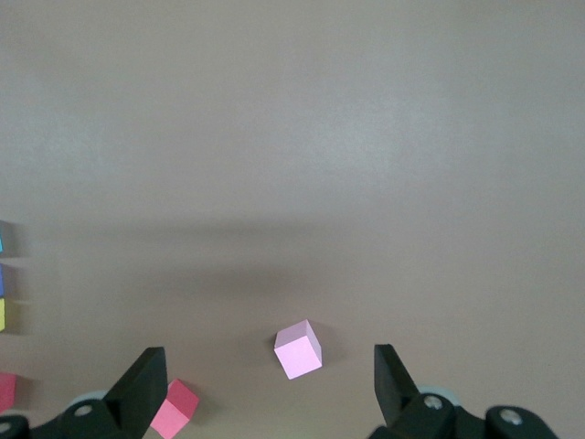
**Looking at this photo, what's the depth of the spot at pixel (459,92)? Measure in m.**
Somewhere near 0.570 metres.

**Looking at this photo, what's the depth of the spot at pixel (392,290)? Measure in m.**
Somewhere near 0.619 metres.

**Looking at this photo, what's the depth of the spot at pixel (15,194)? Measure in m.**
Somewhere near 0.623 metres.

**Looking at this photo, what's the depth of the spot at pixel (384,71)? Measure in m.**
Somewhere near 0.571 metres.

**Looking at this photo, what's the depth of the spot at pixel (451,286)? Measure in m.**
Somewhere near 0.614 metres.

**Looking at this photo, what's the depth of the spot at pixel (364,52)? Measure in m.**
Somewhere near 0.568 metres.

